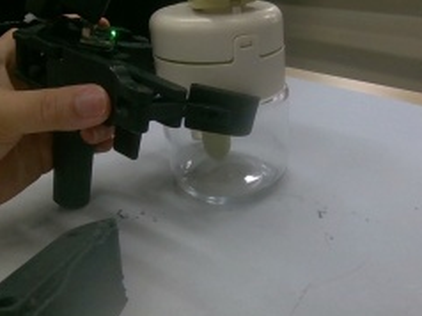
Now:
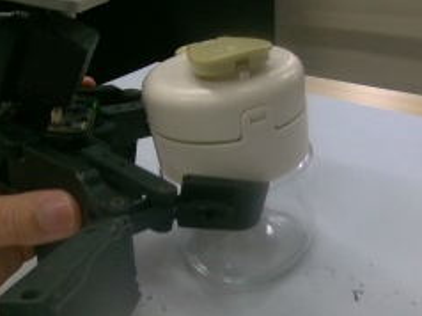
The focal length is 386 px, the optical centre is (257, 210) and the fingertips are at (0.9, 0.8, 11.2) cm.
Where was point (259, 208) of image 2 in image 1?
[251, 118]
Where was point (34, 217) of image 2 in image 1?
[73, 103]
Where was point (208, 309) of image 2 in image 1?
[194, 220]
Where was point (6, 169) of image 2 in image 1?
[43, 71]
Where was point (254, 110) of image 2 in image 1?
[243, 37]
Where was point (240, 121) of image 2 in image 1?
[232, 45]
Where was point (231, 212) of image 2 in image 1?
[229, 114]
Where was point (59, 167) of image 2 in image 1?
[94, 63]
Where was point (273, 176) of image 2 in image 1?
[261, 95]
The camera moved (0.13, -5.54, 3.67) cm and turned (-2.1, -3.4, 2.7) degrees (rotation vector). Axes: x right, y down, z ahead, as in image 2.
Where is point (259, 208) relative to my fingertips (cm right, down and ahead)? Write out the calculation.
Match in image 1: (251, 118)
Lens distortion: small
Corrected for the turn = (251, 118) rotated by (2.1, 3.4, -2.7) degrees = (269, 103)
Shift in y = 103 - 208 = -105 px
Pixels from centre = 103 - 210 = -107 px
Depth = (focal length * move down - pixels from centre * move ahead) / shift = (386 * (-5.54) - (-107) * 3.67) / (-105) = (-2138.44 - (-392.69)) / (-105) = -1745.75 / (-105) = 16.6 cm
Right of the camera = (x - centre x) * depth / focal length = (259 - 257) * 16.6 / 386 = 0.1 cm
Down from the camera = (y - centre y) * depth / focal length = (208 - 210) * 16.6 / 386 = -0.1 cm
Offset = (right, down, depth) - fingertips = (0.1, -0.1, 16.6) - (0.9, 0.8, 11.2) = (-0.8, -0.9, 5.4) cm
Between the fingers? no
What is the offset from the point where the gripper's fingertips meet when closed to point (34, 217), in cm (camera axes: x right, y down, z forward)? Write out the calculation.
Match in image 1: (73, 103)
Lens distortion: small
Corrected for the turn = (73, 103) rotated by (2.1, 3.4, -2.7) degrees = (94, 99)
Shift in y = 99 - 217 = -118 px
Pixels from centre = 99 - 210 = -111 px
Depth = (focal length * move down - pixels from centre * move ahead) / shift = (386 * (-5.54) - (-111) * 3.67) / (-118) = (-2138.44 - (-407.37)) / (-118) = -1731.07 / (-118) = 14.7 cm
Right of the camera = (x - centre x) * depth / focal length = (34 - 257) * 14.7 / 386 = -8.5 cm
Down from the camera = (y - centre y) * depth / focal length = (217 - 210) * 14.7 / 386 = 0.3 cm
Offset = (right, down, depth) - fingertips = (-8.5, 0.3, 14.7) - (0.9, 0.8, 11.2) = (-9.4, -0.5, 3.5) cm
Between the fingers? no
